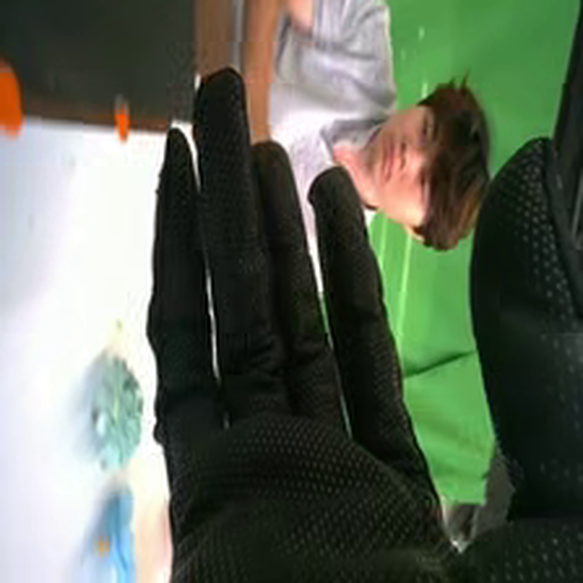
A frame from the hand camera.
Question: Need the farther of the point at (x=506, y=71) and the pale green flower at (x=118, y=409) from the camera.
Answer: the point at (x=506, y=71)

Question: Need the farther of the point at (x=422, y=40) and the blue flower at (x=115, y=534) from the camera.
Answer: the point at (x=422, y=40)

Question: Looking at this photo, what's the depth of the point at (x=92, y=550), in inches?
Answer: 8.7 in

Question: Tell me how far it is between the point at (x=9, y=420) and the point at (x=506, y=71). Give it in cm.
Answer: 148.9 cm

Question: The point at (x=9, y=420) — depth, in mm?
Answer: 156 mm

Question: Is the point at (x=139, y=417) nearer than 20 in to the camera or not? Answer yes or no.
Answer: yes

